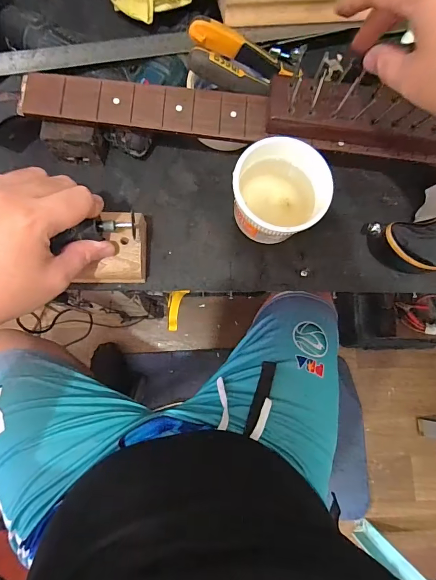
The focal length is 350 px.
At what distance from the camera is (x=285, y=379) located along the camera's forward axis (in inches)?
21.49

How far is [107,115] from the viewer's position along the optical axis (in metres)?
0.338

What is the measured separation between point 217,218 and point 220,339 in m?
0.753

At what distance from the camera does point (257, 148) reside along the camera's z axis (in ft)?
1.096

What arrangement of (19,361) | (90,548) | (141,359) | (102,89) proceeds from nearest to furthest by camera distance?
(90,548) → (102,89) → (19,361) → (141,359)

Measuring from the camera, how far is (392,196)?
16.33 inches

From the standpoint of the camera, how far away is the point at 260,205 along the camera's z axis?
0.395 meters

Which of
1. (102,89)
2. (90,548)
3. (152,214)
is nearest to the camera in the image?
(90,548)

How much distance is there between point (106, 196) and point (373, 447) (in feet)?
3.619

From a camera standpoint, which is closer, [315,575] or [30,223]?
[30,223]

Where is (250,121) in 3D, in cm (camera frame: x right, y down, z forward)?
(3.2, -16.6, 34.6)

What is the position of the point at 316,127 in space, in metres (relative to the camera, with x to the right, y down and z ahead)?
(0.094, -0.156, 0.338)

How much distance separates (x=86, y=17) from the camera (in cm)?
43.6

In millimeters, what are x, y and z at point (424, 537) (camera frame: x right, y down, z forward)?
(587, 706, 1007)

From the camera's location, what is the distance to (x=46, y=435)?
51.3 cm

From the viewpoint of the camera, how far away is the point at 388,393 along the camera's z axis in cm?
112.0

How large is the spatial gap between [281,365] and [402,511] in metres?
0.841

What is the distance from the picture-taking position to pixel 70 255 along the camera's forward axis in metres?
0.292

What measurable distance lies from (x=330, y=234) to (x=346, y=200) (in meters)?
0.044

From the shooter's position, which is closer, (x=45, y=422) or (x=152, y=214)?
(x=152, y=214)

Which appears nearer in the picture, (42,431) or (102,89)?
(102,89)

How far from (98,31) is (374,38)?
13.15 inches

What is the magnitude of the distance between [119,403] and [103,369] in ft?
1.749
